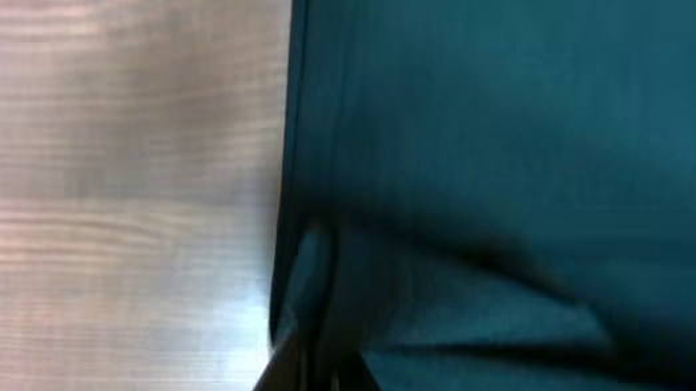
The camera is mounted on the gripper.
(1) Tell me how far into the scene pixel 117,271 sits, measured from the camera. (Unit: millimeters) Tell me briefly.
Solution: The camera sees pixel 117,271 at a depth of 201 mm.
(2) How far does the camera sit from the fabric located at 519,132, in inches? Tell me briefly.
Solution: Looking through the camera, the fabric located at 519,132 is about 7.5 in away.
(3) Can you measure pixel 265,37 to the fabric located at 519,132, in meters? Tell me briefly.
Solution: The estimated distance from the fabric located at 519,132 to pixel 265,37 is 0.114 m.
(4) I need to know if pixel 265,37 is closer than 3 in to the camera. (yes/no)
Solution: No.
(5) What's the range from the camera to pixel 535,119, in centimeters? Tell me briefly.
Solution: The depth of pixel 535,119 is 18.9 cm.
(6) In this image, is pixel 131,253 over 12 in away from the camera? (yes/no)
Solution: No.
